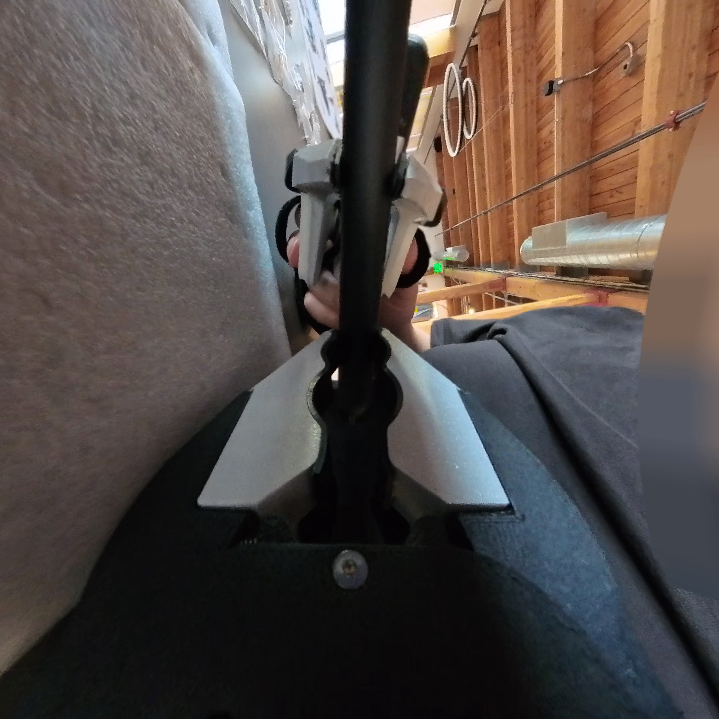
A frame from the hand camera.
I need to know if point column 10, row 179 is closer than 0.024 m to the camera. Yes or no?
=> No
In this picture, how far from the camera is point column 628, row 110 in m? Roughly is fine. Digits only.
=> 2.7
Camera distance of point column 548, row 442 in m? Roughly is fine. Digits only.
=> 0.2
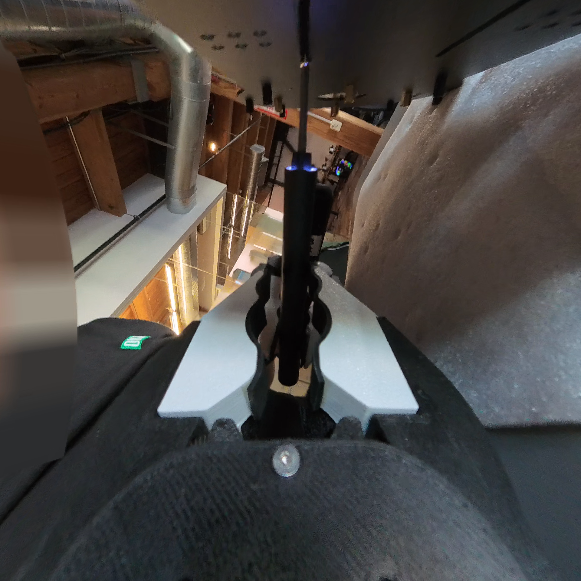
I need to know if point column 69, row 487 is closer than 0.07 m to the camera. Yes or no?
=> No
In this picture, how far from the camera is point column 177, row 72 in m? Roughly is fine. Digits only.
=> 2.2
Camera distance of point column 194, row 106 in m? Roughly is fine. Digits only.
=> 2.4
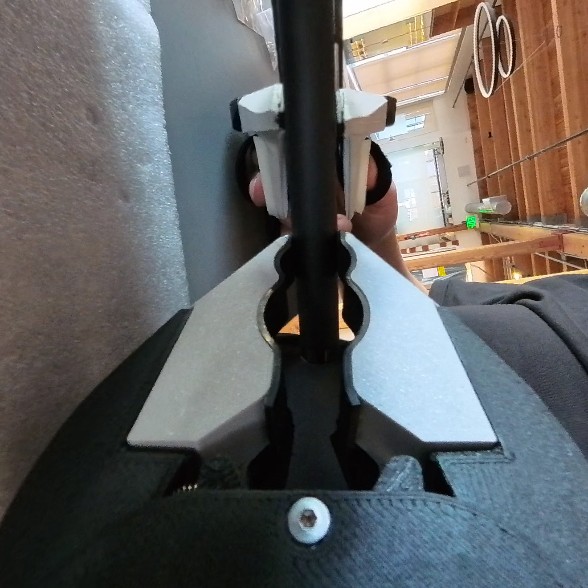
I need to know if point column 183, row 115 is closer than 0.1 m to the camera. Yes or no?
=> No
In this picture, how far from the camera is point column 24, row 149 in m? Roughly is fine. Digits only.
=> 0.1
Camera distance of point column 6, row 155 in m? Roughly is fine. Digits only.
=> 0.1
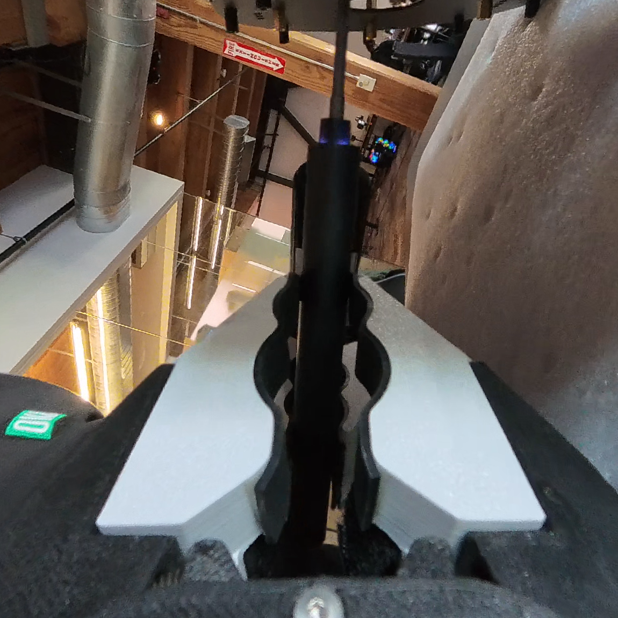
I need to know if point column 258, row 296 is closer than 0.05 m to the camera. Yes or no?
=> No
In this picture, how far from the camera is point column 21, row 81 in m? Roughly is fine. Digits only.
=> 3.2
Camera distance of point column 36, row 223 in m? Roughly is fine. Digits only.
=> 3.3
